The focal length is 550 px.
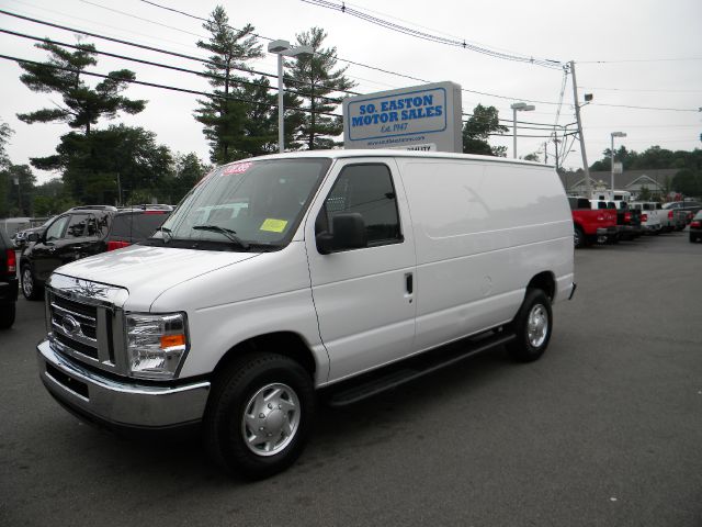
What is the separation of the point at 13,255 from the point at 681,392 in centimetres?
825

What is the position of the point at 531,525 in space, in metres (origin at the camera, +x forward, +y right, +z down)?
(3.02, 0.98, 1.43)

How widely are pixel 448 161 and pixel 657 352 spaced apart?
3.63 metres

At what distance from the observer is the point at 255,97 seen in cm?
4175

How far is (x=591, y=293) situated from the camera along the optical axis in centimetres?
1083

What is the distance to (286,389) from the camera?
142 inches

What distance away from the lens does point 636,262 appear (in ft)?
53.2

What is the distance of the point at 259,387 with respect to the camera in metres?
3.43

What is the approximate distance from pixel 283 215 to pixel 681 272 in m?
13.2

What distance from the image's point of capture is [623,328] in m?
7.71

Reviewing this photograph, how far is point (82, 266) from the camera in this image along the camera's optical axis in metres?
3.87

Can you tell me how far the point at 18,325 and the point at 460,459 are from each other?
757 cm

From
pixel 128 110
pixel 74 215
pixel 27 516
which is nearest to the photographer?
pixel 27 516

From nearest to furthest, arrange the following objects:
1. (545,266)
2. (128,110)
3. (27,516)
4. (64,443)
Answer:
(27,516)
(64,443)
(545,266)
(128,110)

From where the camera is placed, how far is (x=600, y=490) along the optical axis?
337 cm

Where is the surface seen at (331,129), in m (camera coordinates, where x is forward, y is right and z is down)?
(38.84, -1.35, -9.44)

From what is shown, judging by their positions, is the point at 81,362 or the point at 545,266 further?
the point at 545,266

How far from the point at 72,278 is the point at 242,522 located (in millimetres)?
1896

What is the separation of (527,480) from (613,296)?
25.9ft

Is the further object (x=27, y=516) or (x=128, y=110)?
(x=128, y=110)

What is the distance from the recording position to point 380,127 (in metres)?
12.6

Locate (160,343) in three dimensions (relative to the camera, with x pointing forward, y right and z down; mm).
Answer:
(3037, -1045, 437)
